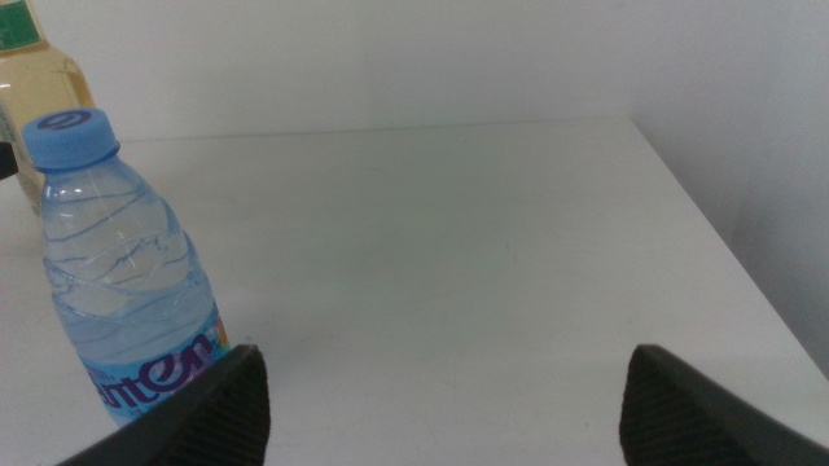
In the end effector's frame, what displacement reaches the tea bottle located at (39, 78)?
A) left: 26.1 centimetres / up: 3.5 centimetres / forward: 30.5 centimetres
B) right: 26.1 centimetres / up: 3.5 centimetres / forward: 30.5 centimetres
C) left: 26.1 centimetres / down: 3.5 centimetres / forward: 30.5 centimetres
D) right: 26.1 centimetres / down: 3.5 centimetres / forward: 30.5 centimetres
Answer:
A
